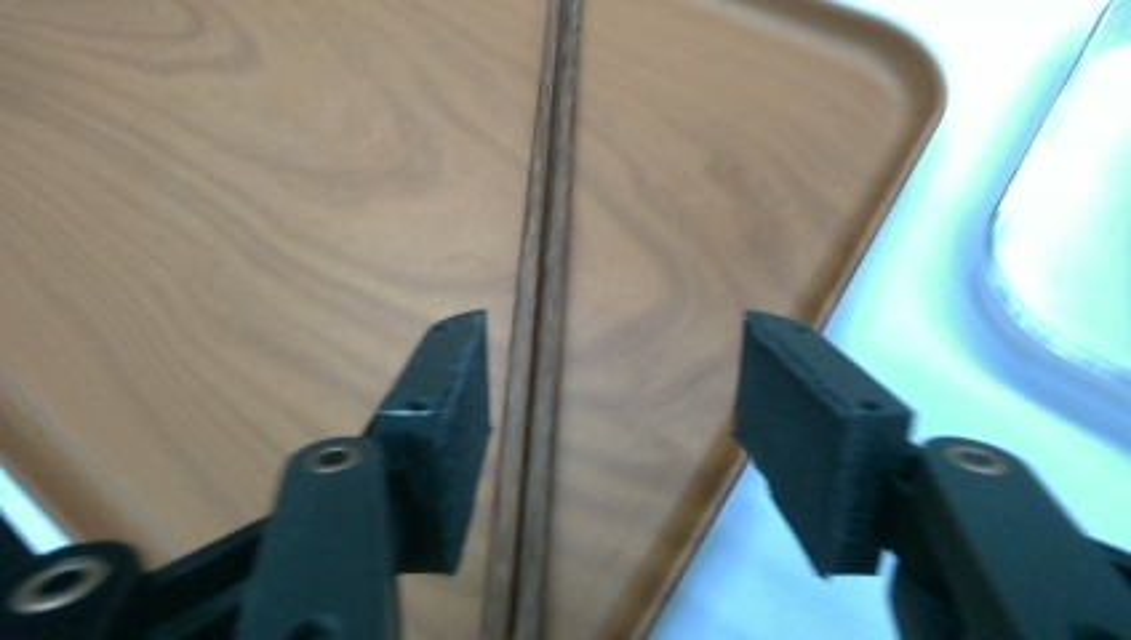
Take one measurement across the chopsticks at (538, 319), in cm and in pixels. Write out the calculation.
Real span ≈ 1.5 cm
Edge pixels: (514, 318), (564, 322)
Apparent span = √((564 − 514)² + (322 − 318)²) = 50 px
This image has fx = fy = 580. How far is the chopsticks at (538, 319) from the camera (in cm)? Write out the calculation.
Depth = focal length × real span ÷ apparent span = 580 × 1.5 ÷ 50 = 17.4 cm
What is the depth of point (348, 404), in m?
0.161
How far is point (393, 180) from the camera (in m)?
0.193
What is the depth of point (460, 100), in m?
0.206
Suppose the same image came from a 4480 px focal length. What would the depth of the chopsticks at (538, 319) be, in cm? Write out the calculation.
Depth = focal length × real span ÷ apparent span = 4480 × 1.5 ÷ 50 = 134.4 cm
